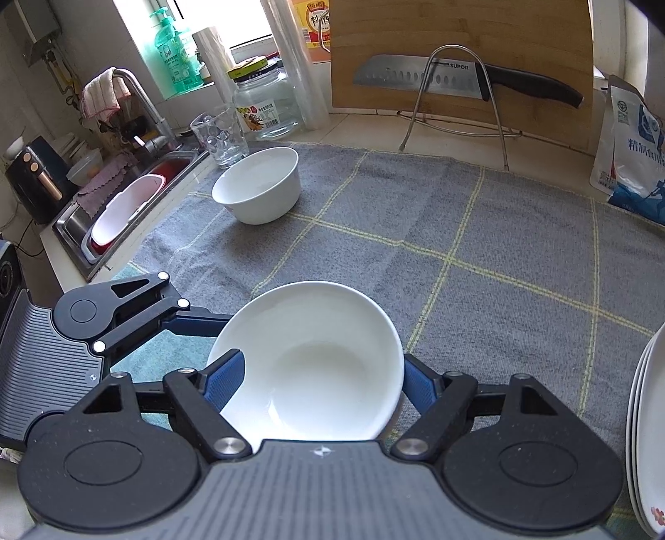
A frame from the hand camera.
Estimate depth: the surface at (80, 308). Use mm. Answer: Roughly 143 mm.
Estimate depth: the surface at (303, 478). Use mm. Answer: Roughly 48 mm.
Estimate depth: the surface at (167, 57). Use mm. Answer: Roughly 617 mm.
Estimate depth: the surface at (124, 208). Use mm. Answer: Roughly 637 mm.
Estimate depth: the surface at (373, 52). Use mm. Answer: Roughly 333 mm.
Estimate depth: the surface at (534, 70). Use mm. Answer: Roughly 231 mm.
